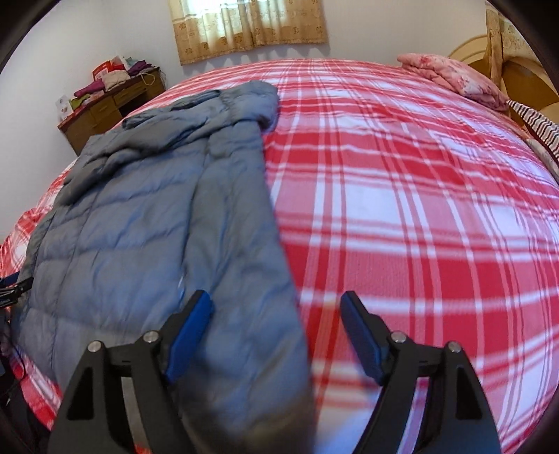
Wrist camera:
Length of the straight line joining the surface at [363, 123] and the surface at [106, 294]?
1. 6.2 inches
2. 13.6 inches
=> 2. 13.6 inches
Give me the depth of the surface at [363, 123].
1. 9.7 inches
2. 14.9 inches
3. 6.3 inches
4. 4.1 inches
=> 1. 9.7 inches
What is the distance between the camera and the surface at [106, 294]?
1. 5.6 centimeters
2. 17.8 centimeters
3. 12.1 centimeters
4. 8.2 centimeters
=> 3. 12.1 centimeters
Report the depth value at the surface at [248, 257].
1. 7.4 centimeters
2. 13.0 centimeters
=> 2. 13.0 centimeters
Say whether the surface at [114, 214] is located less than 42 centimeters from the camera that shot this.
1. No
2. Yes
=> 2. Yes
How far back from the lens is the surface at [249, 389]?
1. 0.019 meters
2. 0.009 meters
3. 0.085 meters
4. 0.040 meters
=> 3. 0.085 meters
